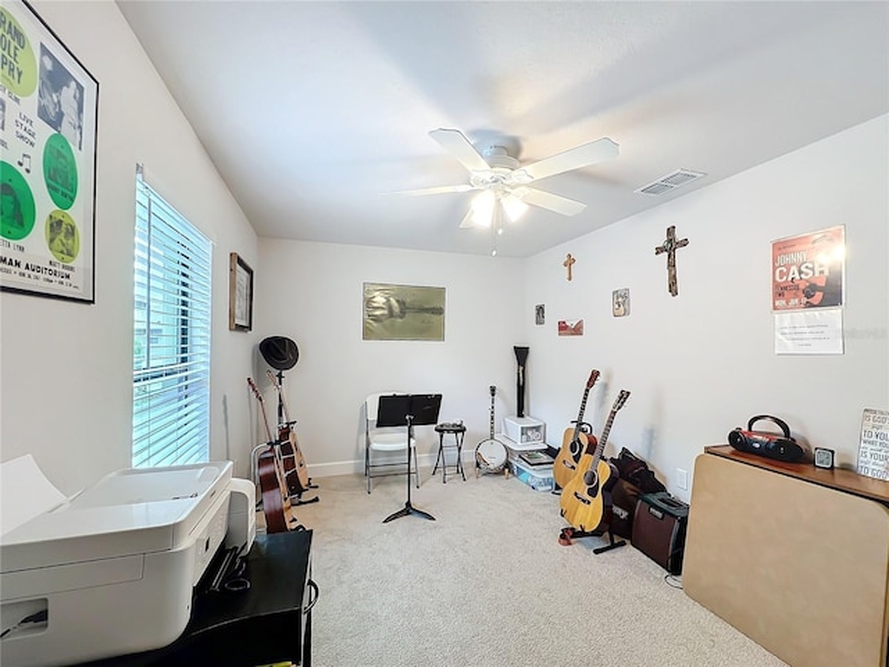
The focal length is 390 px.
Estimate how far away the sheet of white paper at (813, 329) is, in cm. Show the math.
Opposite edges: (774, 331), (843, 331)
Real span ≈ 34.5 cm
Span in the image = 843 - 774 = 69 px
Distance = focal length * real span / span in the image = 390 * 34.5 / 69 = 195.0 cm
